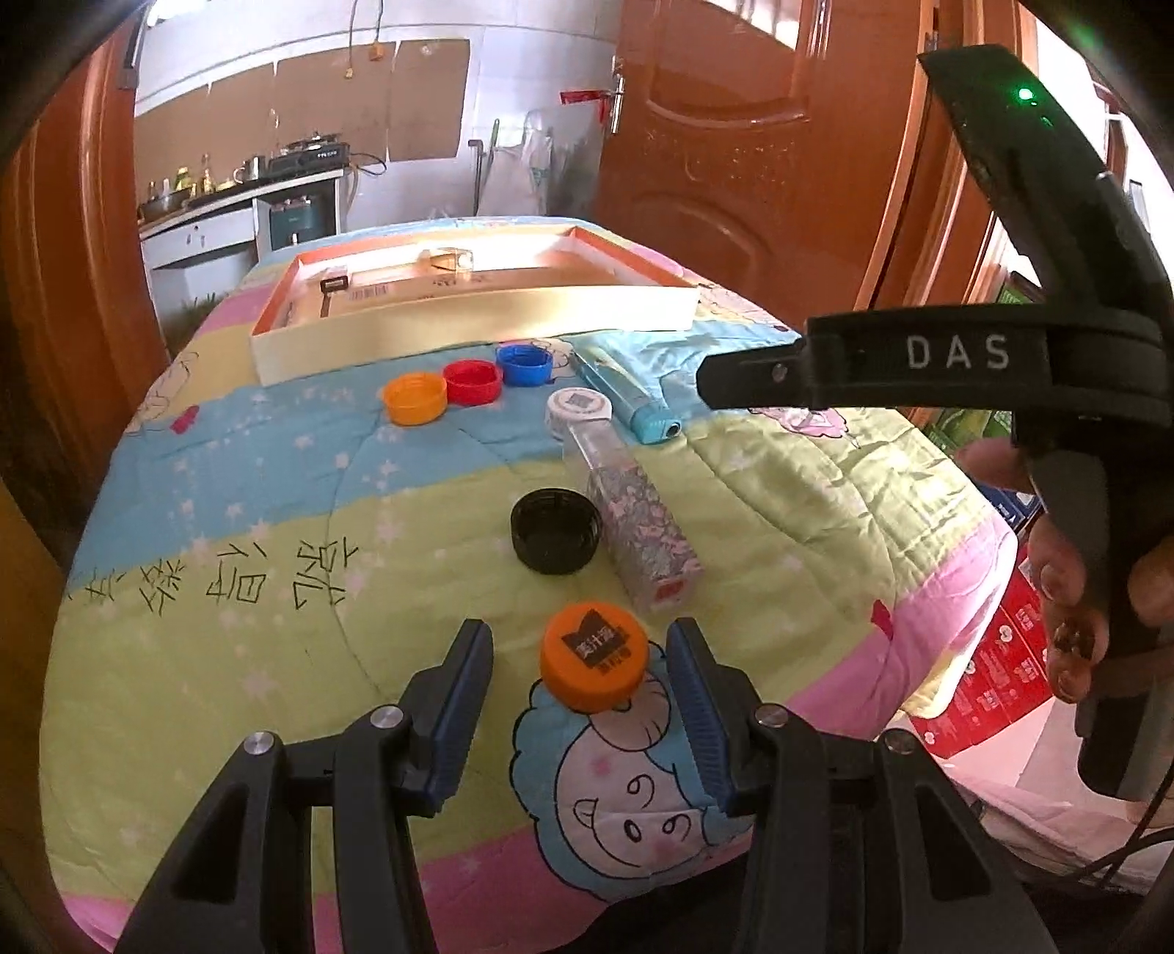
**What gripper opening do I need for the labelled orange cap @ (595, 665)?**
2.8 centimeters

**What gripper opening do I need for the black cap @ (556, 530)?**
3.0 centimeters

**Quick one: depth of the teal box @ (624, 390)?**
21.6 centimeters

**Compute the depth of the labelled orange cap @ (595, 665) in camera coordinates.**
11.2 centimeters

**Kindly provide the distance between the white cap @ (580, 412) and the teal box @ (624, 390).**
3.7 centimeters

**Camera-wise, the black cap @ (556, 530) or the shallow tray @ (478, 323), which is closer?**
the black cap

